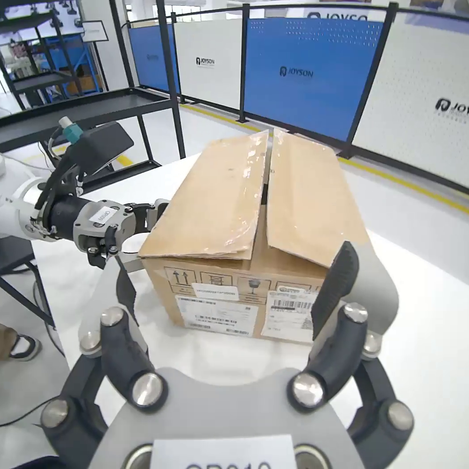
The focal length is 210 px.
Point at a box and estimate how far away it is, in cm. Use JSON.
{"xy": [236, 258], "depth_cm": 20.0}
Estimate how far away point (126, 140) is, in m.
0.23
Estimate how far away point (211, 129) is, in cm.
248.7
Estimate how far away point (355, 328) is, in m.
0.07
